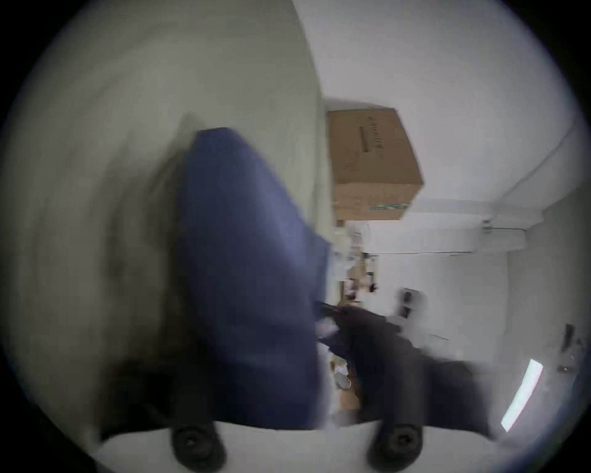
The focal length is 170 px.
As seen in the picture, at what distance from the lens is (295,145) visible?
257 millimetres

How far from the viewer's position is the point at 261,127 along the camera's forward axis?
0.472ft

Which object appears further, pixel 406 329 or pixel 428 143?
pixel 428 143

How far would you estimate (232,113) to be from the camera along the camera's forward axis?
99mm

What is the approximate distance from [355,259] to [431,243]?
2.739m

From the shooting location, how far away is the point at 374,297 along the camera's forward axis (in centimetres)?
292.4

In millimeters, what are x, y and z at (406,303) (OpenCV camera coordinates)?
(128, 77, 167)

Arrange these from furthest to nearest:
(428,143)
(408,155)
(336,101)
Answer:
(428,143) > (336,101) > (408,155)

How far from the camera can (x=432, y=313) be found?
252.2 centimetres

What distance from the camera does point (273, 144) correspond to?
0.571 ft

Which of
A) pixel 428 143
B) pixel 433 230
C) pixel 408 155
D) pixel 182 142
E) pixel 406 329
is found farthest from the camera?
pixel 433 230

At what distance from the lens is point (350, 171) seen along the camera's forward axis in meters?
0.826

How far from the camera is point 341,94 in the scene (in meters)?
0.833

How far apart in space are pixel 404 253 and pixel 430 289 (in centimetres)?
91.7

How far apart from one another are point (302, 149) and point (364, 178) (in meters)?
0.607

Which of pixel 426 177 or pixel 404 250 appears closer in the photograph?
pixel 426 177

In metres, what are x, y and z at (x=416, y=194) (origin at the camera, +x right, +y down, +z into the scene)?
(0.661, -0.237, 0.794)

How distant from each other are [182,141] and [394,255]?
11.499 feet

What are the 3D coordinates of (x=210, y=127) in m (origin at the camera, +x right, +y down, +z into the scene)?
(-0.050, -0.064, 0.081)

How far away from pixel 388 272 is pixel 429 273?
2.934 feet

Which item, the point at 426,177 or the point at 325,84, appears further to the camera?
the point at 426,177

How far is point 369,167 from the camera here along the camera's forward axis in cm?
80.4

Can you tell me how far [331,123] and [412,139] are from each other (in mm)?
715
